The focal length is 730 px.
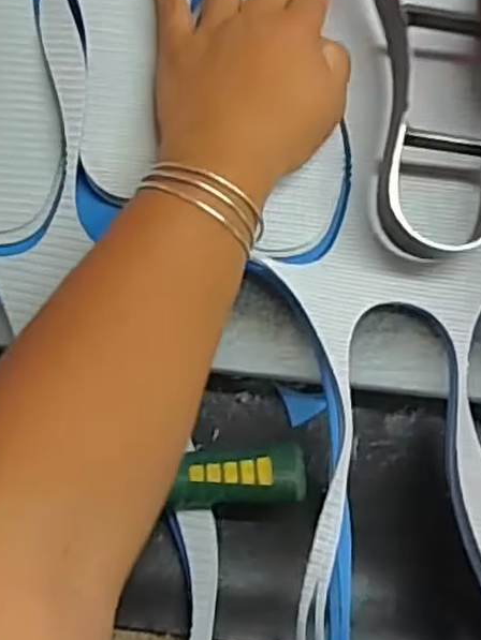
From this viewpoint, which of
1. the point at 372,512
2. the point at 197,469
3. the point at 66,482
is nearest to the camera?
the point at 66,482

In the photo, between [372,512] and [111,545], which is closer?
[111,545]

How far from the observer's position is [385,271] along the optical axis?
393 mm

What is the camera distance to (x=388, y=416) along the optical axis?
435 millimetres

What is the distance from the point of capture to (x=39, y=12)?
39.5 cm

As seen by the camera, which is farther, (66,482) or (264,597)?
(264,597)

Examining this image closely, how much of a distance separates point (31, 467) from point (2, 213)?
0.619 feet

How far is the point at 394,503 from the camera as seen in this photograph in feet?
1.390

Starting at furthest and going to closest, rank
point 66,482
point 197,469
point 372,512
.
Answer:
1. point 372,512
2. point 197,469
3. point 66,482

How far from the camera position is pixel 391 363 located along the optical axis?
401mm

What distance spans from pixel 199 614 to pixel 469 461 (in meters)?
0.155

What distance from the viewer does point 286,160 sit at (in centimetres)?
35.8

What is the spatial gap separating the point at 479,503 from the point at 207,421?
0.486ft

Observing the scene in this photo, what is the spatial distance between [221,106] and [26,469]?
0.197m

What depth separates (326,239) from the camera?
1.315 feet

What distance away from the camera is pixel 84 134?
38.4 cm

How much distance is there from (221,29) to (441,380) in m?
0.219

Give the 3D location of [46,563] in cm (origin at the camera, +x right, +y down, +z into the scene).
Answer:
(-6.4, 8.0, 24.2)

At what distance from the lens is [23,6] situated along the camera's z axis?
0.397m

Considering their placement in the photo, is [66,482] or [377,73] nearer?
[66,482]

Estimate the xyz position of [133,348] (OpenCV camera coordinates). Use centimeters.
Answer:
(-4.2, 1.1, 28.5)

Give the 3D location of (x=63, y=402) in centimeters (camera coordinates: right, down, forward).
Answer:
(-6.5, 3.0, 26.5)
